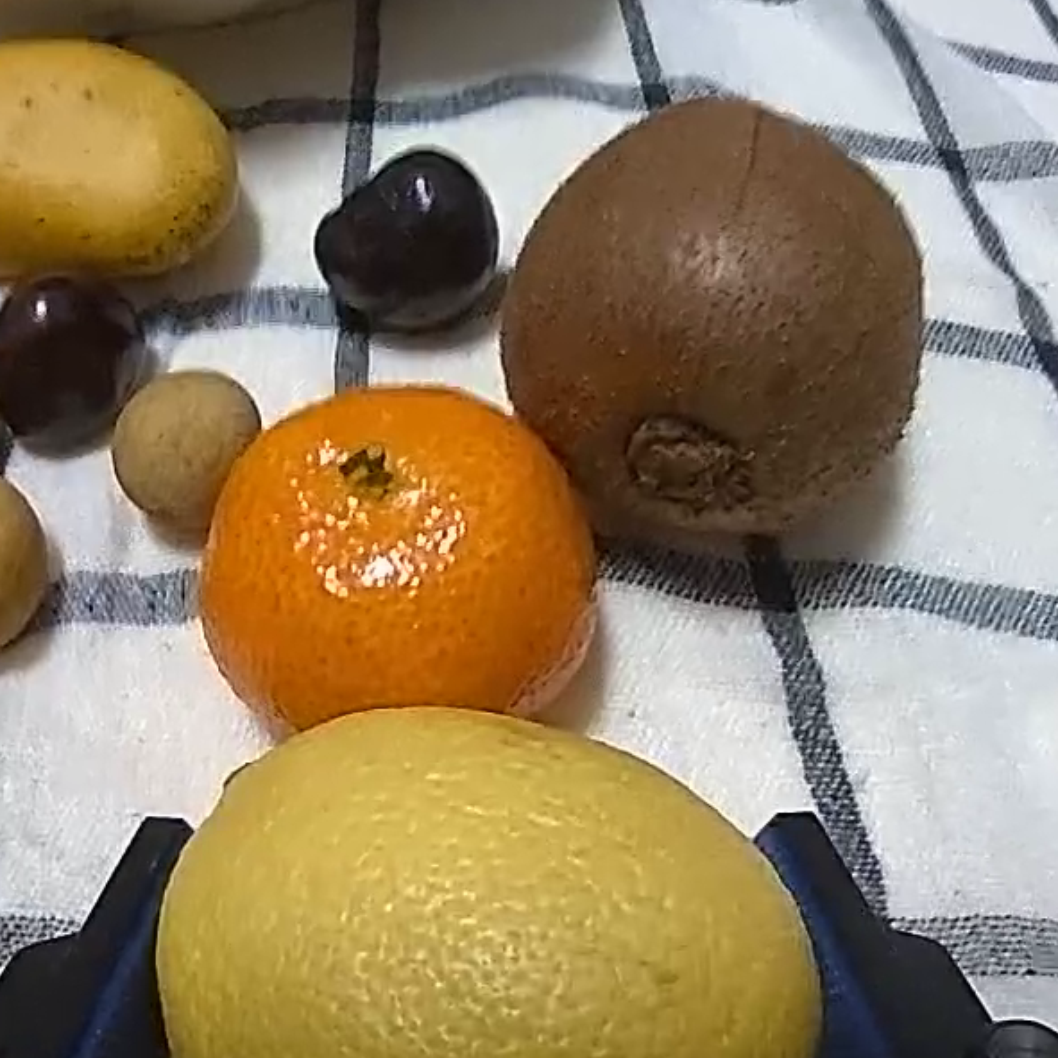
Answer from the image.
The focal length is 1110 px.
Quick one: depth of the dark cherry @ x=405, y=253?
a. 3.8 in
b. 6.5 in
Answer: b. 6.5 in
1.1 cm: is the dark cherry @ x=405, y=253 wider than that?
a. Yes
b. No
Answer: a. Yes
